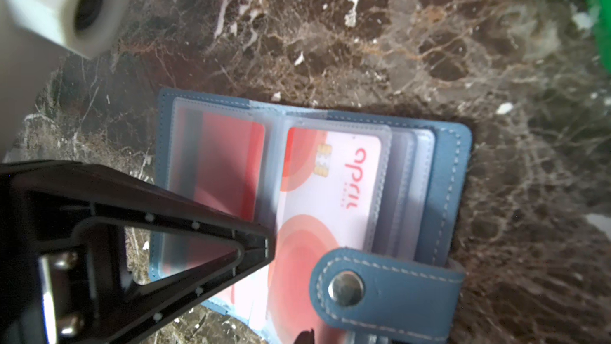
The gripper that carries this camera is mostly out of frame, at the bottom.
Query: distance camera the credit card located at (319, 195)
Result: approximately 11.6 centimetres
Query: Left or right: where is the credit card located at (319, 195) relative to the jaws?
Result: left
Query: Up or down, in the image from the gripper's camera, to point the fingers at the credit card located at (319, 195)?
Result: up
